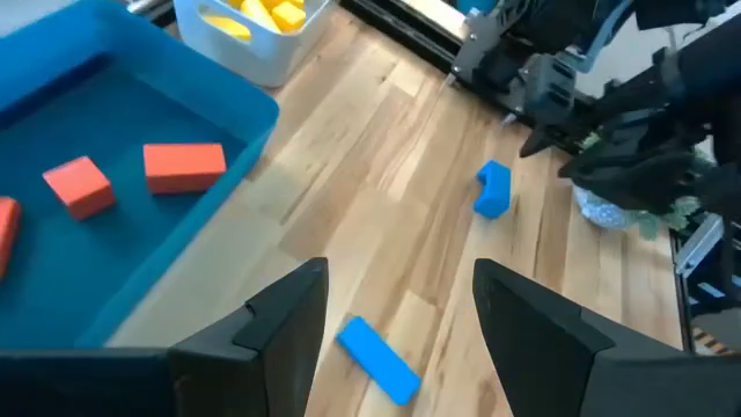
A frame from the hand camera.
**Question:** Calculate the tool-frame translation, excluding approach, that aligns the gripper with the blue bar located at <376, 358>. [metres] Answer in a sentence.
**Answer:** Aligning the claw with the blue bar located at <376, 358> in the tool frame takes 0.007 m left and 0.163 m down.

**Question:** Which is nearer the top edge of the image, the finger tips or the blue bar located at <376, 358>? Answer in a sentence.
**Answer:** The finger tips are closer to the top edge than the blue bar located at <376, 358>.

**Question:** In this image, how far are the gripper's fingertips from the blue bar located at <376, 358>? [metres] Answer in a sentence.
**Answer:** The blue bar located at <376, 358> is located 0.223 m from the end effector's fingertips.

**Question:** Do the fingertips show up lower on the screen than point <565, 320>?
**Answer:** No.

